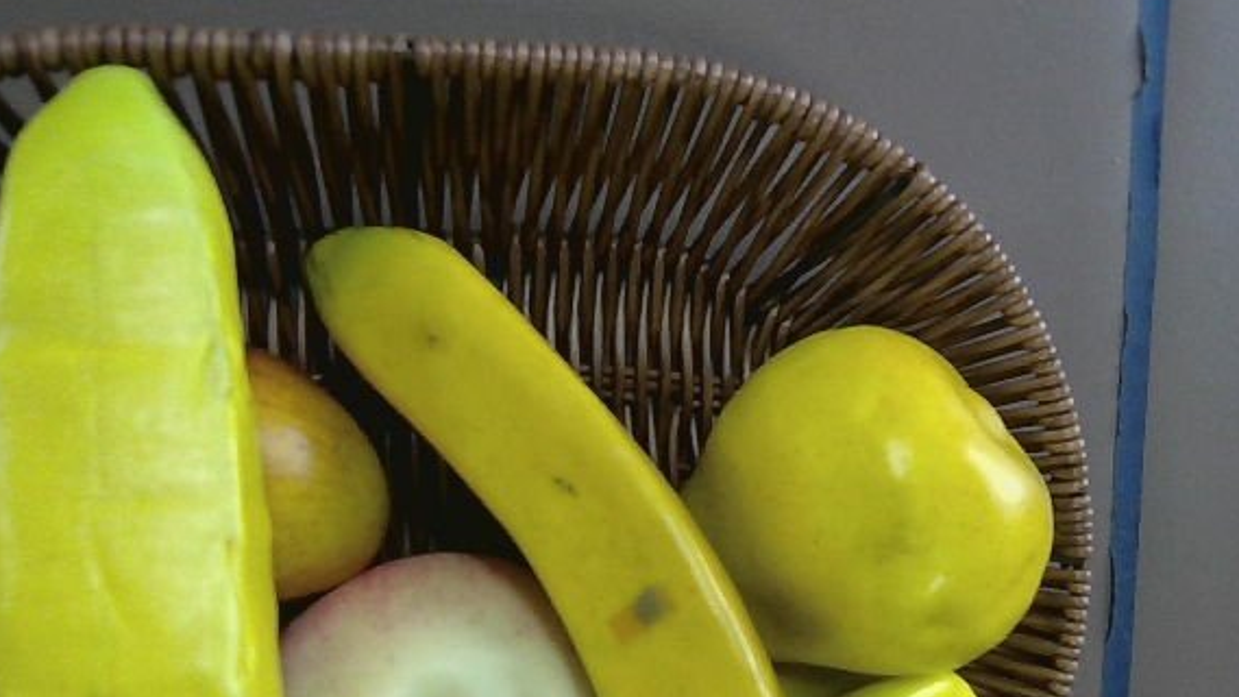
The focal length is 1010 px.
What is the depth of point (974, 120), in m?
0.266
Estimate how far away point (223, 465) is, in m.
0.147
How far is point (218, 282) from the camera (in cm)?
15.7
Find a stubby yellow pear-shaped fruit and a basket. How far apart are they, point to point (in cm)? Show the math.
Stubby yellow pear-shaped fruit: at (867, 497), depth ≈ 19.4 cm
Basket: at (682, 214), depth ≈ 23.3 cm
Offset across the image ≈ 7.3 cm
Depth offset = 23.3 − 19.4 = 3.9 cm
Total distance = √(offset across the image² + depth offset²) = √(7.3² + 3.9²) = 8.3 cm
